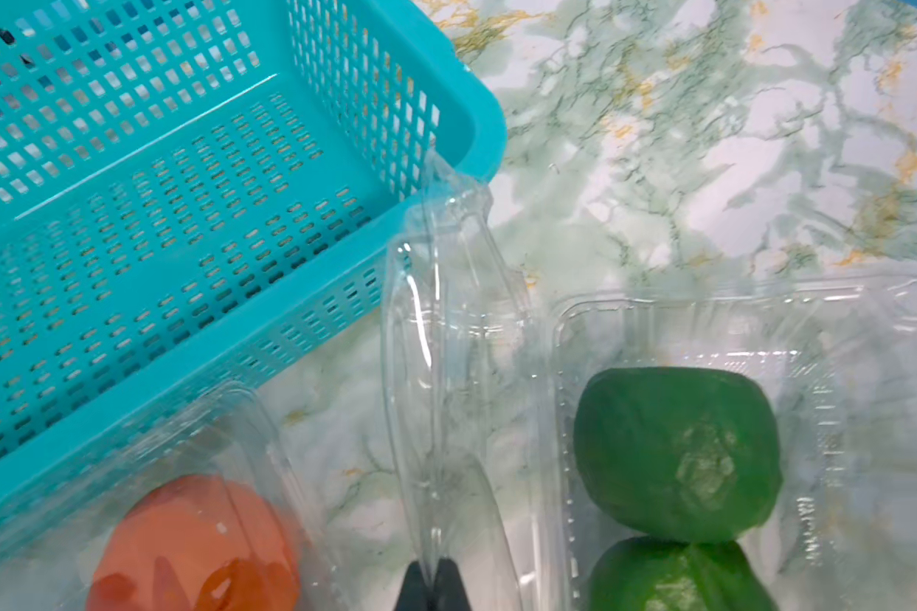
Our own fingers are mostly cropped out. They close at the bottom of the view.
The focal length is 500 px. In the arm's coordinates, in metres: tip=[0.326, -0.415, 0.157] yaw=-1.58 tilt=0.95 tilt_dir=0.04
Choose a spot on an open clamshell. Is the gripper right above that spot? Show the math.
Open clamshell: pixel (915, 352)
Going straight down, the gripper lands at: (444, 584)
Gap right in the picture ≈ 0.236 m
Gap up in the picture ≈ 0.094 m
Picture right, in the arm's axes = (cos(yaw), sin(yaw)) = (cos(-1.58), sin(-1.58)) = (-0.009, -1.000)
Picture up, in the arm's axes = (-sin(yaw), cos(yaw)) = (1.000, -0.009)
Move = gap right × picture right + gap up × picture up = 0.236 × (-0.009, -1.000) + 0.094 × (1.000, -0.009) = (0.092, -0.237) m
Target = tip + move = (0.326, -0.415) + (0.092, -0.237) = (0.418, -0.652) m
Distance to move = √(0.092² + (-0.237)²) = 0.254 m
Lined up (within 0.02 m)? 0.254 ≥ 0.02, so no
